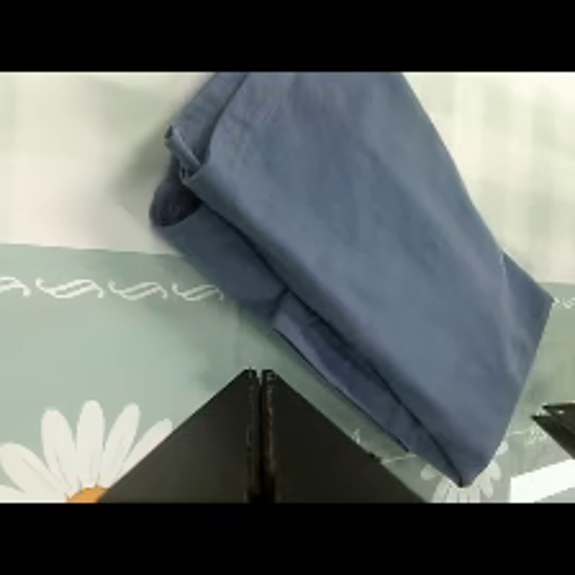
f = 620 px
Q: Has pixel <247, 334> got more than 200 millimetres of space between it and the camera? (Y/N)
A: Y.
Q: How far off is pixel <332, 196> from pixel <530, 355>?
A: 241 millimetres.
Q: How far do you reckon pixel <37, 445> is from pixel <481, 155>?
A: 373 millimetres.
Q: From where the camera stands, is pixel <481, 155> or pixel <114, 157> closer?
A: Pixel <114, 157>.
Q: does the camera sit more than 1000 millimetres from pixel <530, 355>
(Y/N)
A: N.
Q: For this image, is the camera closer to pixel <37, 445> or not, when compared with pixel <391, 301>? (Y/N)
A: Y.
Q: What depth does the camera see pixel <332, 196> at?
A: 352 millimetres.
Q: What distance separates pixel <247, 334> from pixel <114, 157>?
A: 118 millimetres.
